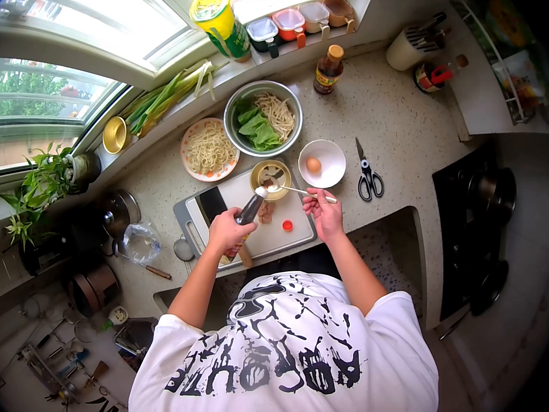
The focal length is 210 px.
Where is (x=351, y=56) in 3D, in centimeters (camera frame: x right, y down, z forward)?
(26.4, -47.7, 52.9)

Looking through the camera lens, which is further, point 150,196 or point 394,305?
point 150,196

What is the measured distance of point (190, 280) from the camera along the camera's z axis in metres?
0.429

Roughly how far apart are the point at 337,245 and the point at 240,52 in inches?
19.66

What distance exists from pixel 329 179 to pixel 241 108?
33.2 cm

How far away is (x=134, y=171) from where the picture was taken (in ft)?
2.263

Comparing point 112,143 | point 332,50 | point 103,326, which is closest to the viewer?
point 332,50

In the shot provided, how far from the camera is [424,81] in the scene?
0.474m

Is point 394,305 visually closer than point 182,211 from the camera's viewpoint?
Yes

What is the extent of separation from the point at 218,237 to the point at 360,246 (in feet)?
4.249

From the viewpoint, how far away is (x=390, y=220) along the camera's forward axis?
134.1 centimetres

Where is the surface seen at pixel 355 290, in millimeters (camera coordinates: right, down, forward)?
(190, 196, 440)

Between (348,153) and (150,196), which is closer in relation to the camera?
(348,153)

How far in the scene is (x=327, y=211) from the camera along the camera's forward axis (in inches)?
19.58

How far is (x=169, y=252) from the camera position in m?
0.758

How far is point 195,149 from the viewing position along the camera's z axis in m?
0.612

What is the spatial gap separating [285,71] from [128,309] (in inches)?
56.03

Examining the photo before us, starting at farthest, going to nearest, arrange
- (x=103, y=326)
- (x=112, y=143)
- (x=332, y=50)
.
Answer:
1. (x=103, y=326)
2. (x=112, y=143)
3. (x=332, y=50)

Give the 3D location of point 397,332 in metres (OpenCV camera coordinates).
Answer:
(0.220, 0.219, 0.276)

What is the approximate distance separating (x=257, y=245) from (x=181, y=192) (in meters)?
0.329

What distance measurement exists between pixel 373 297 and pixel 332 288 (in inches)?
4.84

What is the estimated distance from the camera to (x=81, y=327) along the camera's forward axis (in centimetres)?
62.4

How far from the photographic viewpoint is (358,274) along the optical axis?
0.445 meters
